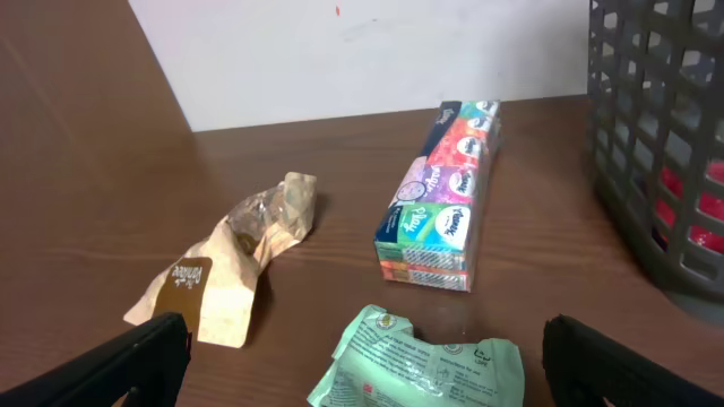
Where in the image can you see a multi-coloured tissue pack?
(440, 198)
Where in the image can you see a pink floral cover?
I don't see the pink floral cover anywhere in the frame.
Where in the image can you see a crumpled pale green packet?
(424, 362)
